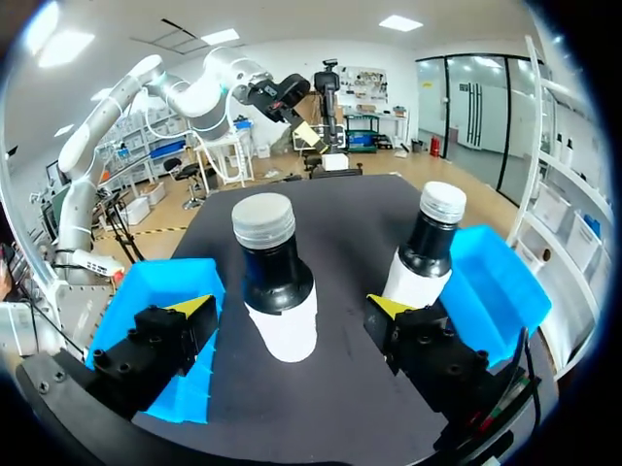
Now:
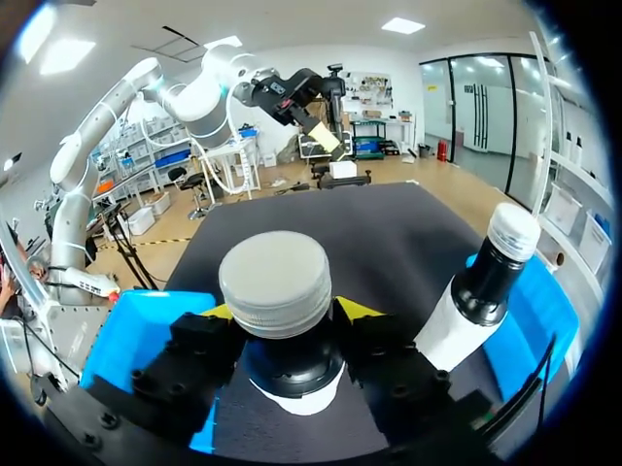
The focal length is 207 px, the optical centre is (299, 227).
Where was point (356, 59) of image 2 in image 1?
[352, 54]
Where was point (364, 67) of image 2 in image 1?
[360, 62]
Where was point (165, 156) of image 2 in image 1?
[160, 147]
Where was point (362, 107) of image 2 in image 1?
[357, 101]
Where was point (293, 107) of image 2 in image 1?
[283, 108]
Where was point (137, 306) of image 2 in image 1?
[146, 276]
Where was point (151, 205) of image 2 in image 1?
[146, 195]
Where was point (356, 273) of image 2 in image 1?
[335, 249]
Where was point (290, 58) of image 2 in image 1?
[286, 52]
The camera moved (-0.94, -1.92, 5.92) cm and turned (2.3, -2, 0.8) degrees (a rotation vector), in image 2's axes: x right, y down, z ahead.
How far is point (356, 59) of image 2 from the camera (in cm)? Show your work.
Match in image 1: (352, 54)
Lens distortion: too large to triangulate
Depth: about 309.2 cm
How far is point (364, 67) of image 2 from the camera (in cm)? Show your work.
Match in image 1: (360, 62)
Lens distortion: too large to triangulate
Depth: about 318.4 cm
